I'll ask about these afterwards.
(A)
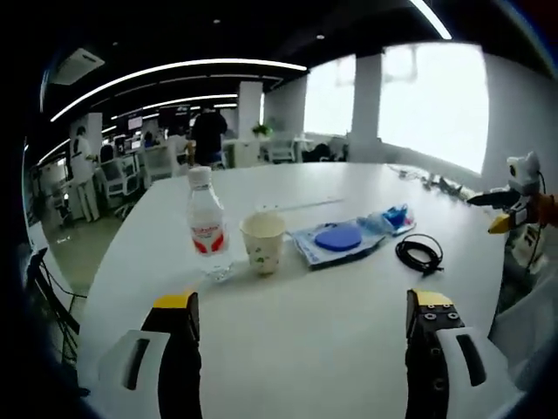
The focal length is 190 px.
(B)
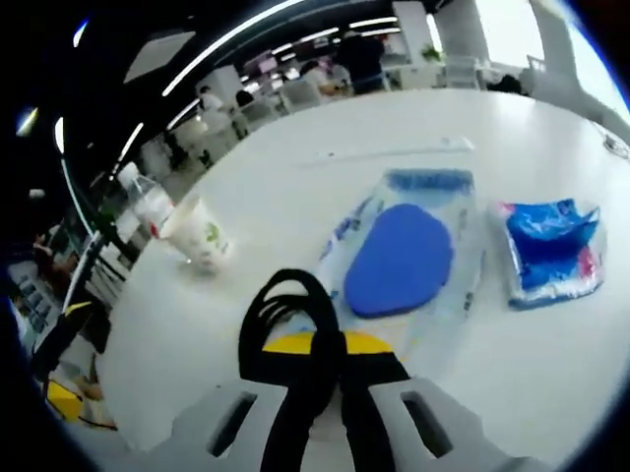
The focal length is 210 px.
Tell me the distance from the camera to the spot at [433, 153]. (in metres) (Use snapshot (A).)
1.82 m
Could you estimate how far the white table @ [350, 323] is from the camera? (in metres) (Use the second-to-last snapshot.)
0.21 m
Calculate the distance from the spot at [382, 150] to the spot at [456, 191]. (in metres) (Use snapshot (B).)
0.17 m
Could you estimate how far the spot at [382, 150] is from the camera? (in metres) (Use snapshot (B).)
0.30 m
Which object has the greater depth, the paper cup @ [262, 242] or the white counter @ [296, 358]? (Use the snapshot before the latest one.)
The paper cup
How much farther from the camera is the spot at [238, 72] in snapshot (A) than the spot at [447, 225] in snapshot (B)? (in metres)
3.65 m
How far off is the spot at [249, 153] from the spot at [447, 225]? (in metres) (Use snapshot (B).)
0.58 m
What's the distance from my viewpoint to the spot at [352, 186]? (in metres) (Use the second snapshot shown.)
0.26 m
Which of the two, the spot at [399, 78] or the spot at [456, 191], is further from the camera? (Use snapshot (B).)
The spot at [399, 78]
